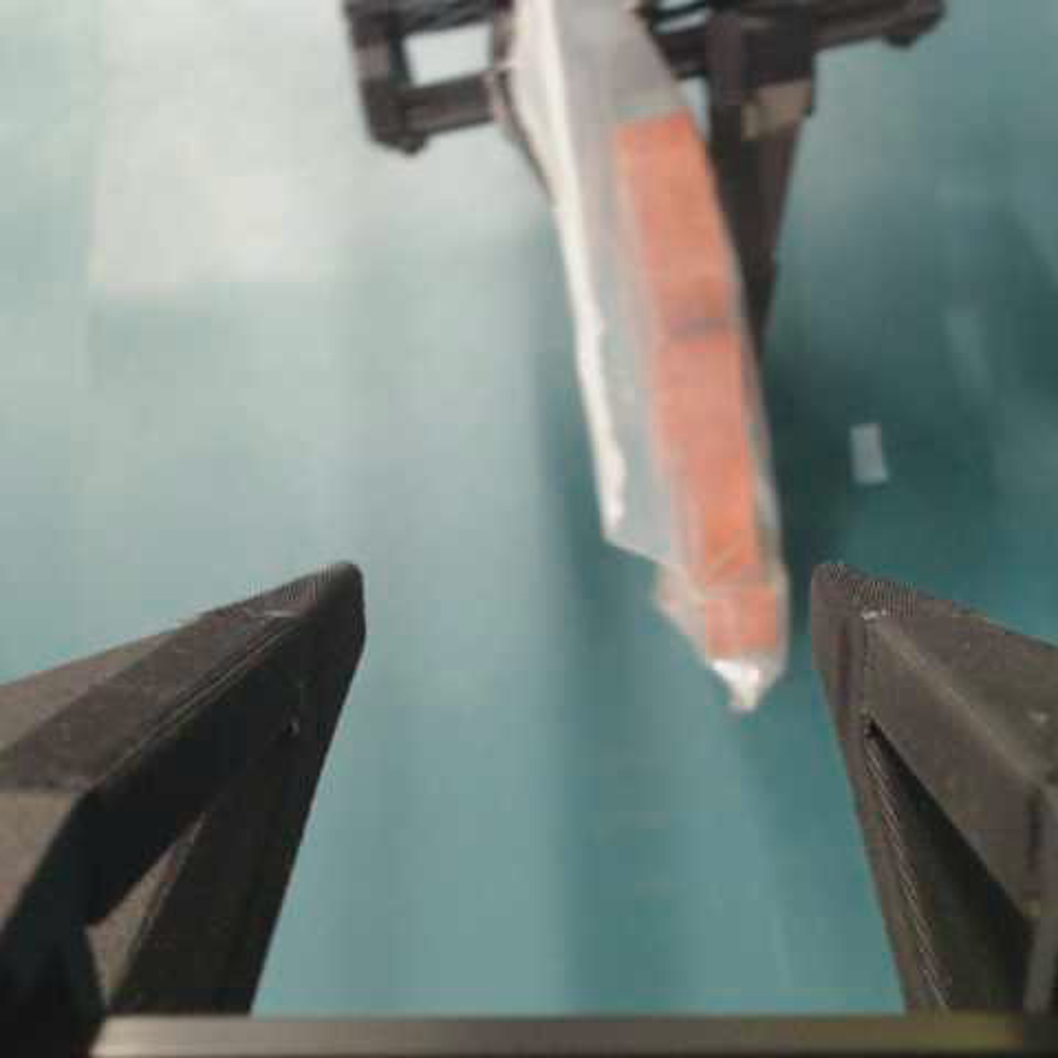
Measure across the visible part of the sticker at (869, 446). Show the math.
True size ≈ 1.9 cm
Edges: (869, 424), (869, 486)
Size in the image = 486 − 424 = 62 px
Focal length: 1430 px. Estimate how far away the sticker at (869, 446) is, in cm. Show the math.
Depth = focal length × true size ÷ size in the image = 1430 × 1.9 ÷ 62 = 43.8 cm
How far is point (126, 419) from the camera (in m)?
0.462
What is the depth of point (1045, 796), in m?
0.091
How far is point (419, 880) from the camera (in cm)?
40.3
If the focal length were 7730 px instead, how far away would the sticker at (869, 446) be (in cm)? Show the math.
Depth = focal length × true size ÷ size in the image = 7730 × 1.9 ÷ 62 = 236.9 cm
